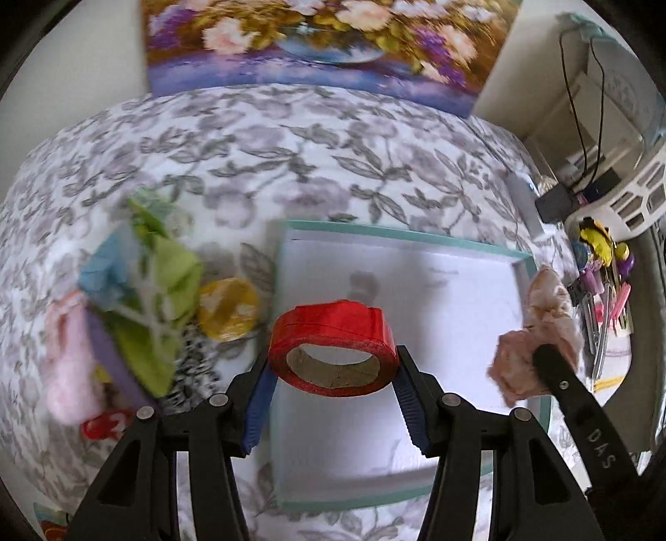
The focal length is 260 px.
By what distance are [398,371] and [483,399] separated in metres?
0.186

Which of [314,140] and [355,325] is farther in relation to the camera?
[314,140]

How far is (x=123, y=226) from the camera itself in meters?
0.158

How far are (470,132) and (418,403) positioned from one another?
1.602 feet

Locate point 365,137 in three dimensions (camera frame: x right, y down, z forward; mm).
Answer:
(44, -195, 295)

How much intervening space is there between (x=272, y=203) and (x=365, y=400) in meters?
0.203

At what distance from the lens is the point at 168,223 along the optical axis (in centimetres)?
17.7

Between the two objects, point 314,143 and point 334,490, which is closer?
point 334,490

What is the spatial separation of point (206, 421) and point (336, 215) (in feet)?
0.727

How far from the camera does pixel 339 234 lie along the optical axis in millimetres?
223

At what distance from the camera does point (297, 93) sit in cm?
31.2

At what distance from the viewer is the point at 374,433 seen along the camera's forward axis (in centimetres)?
18.8

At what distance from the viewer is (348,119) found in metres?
0.303

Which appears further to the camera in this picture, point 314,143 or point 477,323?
point 314,143

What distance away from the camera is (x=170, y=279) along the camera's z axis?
16.2cm

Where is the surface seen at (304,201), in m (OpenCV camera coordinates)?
(-0.027, -0.086, 0.248)

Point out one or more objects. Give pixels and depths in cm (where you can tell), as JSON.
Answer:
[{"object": "yellow round tin", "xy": [226, 307], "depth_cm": 18.8}, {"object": "red tape roll", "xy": [331, 349]}, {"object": "flower painting", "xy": [316, 36]}]

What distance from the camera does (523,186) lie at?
300 mm
